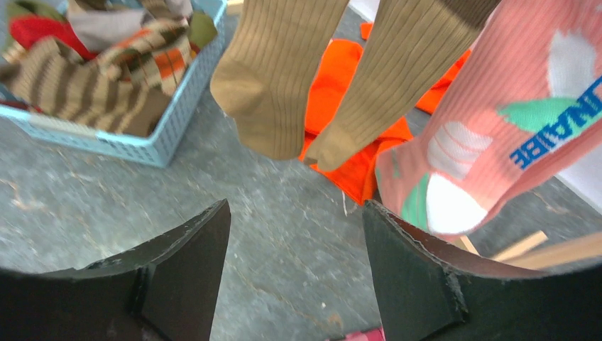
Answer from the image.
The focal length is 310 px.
In the real scene, the pink sock at [497, 121] and the spot at pixel [471, 156] are separated by 3.7 cm, point to point.
The distance from the camera to the pink sock at [497, 121] is 20.8 cm.
The estimated depth of the spot at pixel [524, 146] from the camera is 20.7 cm.
Of the pair the spot at pixel [228, 91] and the spot at pixel [52, 111], the one farther out is the spot at pixel [52, 111].
From the lens, the spot at pixel [407, 276] is about 8.9 cm away.
The distance between the camera and the spot at pixel [471, 156] comes out to 23.7 cm.
